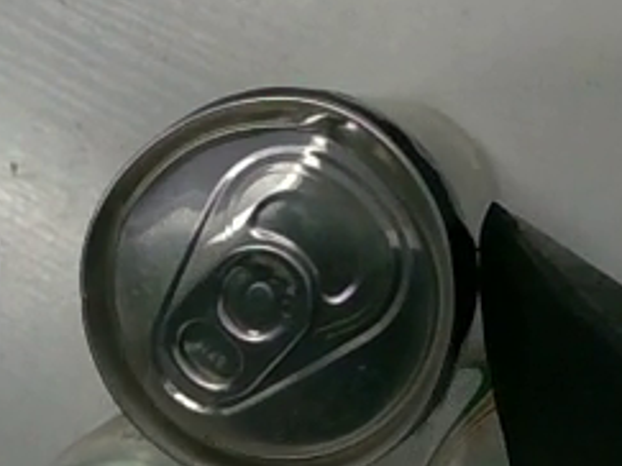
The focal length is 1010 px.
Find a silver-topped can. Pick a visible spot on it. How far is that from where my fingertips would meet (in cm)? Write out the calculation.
Where the fingertips would meet: pixel (230, 237), depth ≈ 14.9 cm
Silver-topped can: pixel (277, 265), depth ≈ 13.8 cm
Ahead = object depth - fingertip depth = 13.8 - 14.9 = -1.1 cm
Right of the fingertips ≈ 0.7 cm
Down from the fingertips ≈ 0.2 cm
Straight-line distance = √(ahead² + right² + down²) = √((-1.1)² + 0.7² + 0.2²) = 1.3 cm
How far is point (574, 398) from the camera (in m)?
0.101
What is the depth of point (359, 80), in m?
0.280
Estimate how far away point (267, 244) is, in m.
0.138
